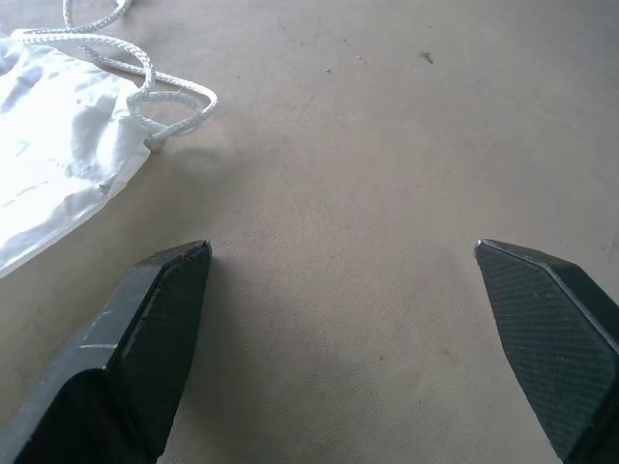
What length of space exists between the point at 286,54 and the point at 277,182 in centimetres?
7.8

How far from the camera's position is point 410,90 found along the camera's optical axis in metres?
0.177

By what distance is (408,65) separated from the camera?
0.191 meters

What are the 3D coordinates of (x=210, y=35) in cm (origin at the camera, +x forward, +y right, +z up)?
(16.6, -4.4, 8.8)

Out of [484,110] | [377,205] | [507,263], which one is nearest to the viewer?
[507,263]

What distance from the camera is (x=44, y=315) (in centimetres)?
8.8

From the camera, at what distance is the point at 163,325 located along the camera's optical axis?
0.070 m

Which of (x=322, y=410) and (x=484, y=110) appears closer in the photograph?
(x=322, y=410)

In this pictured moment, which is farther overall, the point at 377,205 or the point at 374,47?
the point at 374,47

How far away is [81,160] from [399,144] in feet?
0.357

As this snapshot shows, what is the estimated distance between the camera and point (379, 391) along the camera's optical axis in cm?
9.5

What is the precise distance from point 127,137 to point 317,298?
67 mm

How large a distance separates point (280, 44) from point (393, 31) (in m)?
0.072

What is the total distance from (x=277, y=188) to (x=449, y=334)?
68mm

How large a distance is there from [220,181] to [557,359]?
0.099 m

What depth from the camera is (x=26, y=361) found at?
0.083 m

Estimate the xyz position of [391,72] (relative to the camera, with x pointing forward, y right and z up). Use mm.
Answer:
(183, 39, 78)

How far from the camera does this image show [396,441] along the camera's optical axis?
0.090m

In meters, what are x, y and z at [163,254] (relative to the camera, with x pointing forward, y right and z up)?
(0.085, -0.032, -0.005)

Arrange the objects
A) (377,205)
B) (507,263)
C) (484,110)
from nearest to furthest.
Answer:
(507,263)
(377,205)
(484,110)

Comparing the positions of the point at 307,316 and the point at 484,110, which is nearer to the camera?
the point at 307,316

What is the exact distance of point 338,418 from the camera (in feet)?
0.296

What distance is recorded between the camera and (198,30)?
0.547 ft
